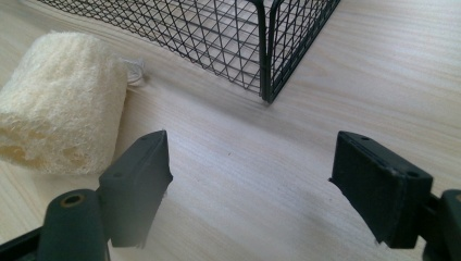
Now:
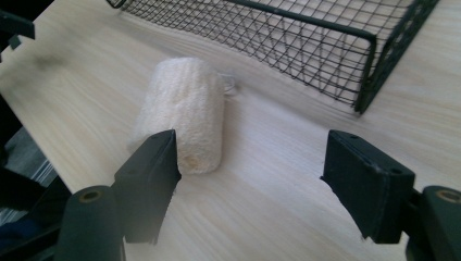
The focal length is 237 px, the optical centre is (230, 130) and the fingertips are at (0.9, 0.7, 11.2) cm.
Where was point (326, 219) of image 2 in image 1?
[230, 216]
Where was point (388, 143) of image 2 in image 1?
[294, 130]
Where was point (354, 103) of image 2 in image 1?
[260, 91]
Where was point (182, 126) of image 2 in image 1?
[56, 106]
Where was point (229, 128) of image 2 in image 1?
[130, 121]
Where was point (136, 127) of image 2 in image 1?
out of view
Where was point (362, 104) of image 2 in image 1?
[268, 92]
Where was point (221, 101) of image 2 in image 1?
[120, 89]
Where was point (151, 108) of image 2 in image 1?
[14, 83]
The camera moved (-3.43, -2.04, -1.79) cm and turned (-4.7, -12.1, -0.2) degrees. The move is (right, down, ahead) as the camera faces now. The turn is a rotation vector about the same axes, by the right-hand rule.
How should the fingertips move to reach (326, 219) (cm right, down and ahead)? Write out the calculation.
In image 1: (230, 216)
Lens distortion: small
Without the rotation = (230, 216) rotated by (4.7, 12.1, 0.2) degrees = (280, 196)
Shift in x = 280 - 326 = -46 px
Pixels from centre = 280 - 230 = 50 px
Depth = (focal length · move right - pixels from centre · move ahead) / shift = (237 · (-3.43) - 50 · (-1.79)) / (-46) = (-812.91 - (-89.5)) / (-46) = -723.41 / (-46) = 15.7 cm
Right of the camera = (x - centre x) · depth / focal length = (326 - 230) · 15.7 / 237 = 6.4 cm
Down from the camera = (y - centre y) · depth / focal length = (219 - 130) · 15.7 / 237 = 5.9 cm
From the fingertips = (right, down, depth) - fingertips = (6.4, 5.9, 15.7) - (0.9, 0.7, 11.2) = (5.5, 5.2, 4.5) cm
Would closing now pinch that exact spot? no
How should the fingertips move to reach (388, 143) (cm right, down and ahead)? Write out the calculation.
In image 1: (294, 130)
Lens distortion: small
Without the rotation = (294, 130) rotated by (4.7, 12.1, 0.2) degrees = (352, 110)
Shift in x = 352 - 388 = -36 px
Pixels from centre = 352 - 230 = 122 px
Depth = (focal length · move right - pixels from centre · move ahead) / shift = (237 · (-3.43) - 122 · (-1.79)) / (-36) = (-812.91 - (-218.38)) / (-36) = -594.53 / (-36) = 16.5 cm
Right of the camera = (x - centre x) · depth / focal length = (388 - 230) · 16.5 / 237 = 11.0 cm
Down from the camera = (y - centre y) · depth / focal length = (143 - 130) · 16.5 / 237 = 0.9 cm
From the fingertips = (right, down, depth) - fingertips = (11.0, 0.9, 16.5) - (0.9, 0.7, 11.2) = (10.1, 0.2, 5.3) cm
Would closing now pinch that exact spot? no
